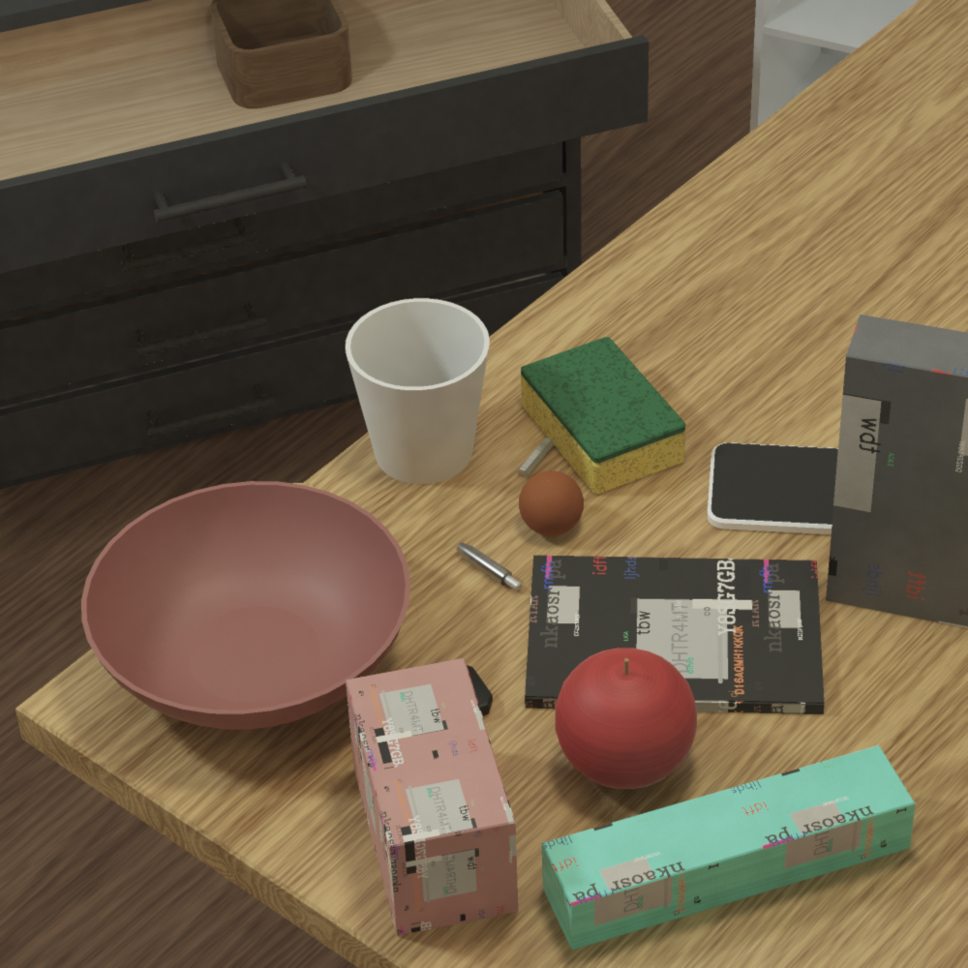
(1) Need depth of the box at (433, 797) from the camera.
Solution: 4.5 feet.
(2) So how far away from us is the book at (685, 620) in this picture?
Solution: 5.1 feet.
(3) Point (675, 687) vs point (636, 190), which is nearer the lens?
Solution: Point (675, 687).
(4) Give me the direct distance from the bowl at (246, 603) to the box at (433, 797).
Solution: 0.8 feet.
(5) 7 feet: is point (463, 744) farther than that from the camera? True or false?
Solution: False.
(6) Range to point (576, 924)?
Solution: 4.5 feet.
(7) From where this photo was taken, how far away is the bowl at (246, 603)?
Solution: 5.2 feet.
